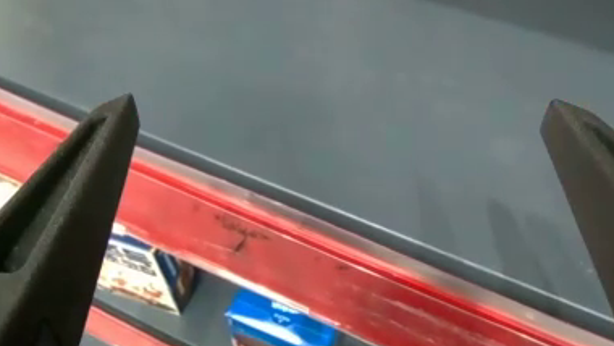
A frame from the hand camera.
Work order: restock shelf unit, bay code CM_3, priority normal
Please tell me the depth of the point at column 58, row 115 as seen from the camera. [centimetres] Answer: The camera depth at the point at column 58, row 115 is 22.7cm.
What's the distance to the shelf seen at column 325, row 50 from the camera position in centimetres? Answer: The shelf seen at column 325, row 50 sits 24.3cm from the camera.
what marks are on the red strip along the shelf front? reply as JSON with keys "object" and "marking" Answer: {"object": "red shelf edge", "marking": "dark scuffs and scratches"}
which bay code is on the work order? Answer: Bay code CM_3
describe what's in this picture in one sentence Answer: A gripper's two dark fingers are held over an empty grey shelf with a red front edge, with a few boxed items partly visible on a lower level.
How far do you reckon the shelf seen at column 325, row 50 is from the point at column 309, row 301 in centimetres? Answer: The actual distance between the shelf seen at column 325, row 50 and the point at column 309, row 301 is close to 11.2cm.
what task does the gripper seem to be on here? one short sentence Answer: It looks like the gripper is working at a store-style shelf, perhaps to pick or place an item.
